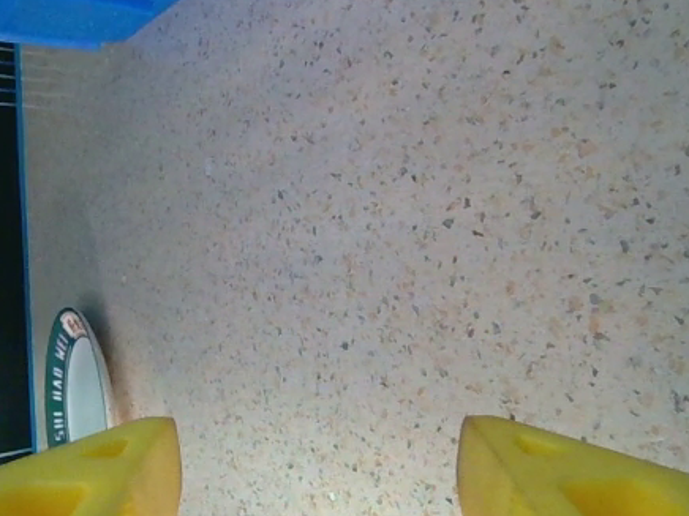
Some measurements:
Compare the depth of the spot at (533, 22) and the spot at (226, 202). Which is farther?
spot at (226, 202)
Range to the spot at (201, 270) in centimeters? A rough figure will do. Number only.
34
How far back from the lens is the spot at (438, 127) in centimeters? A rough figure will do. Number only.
20
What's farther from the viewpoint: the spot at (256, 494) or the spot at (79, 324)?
spot at (79, 324)
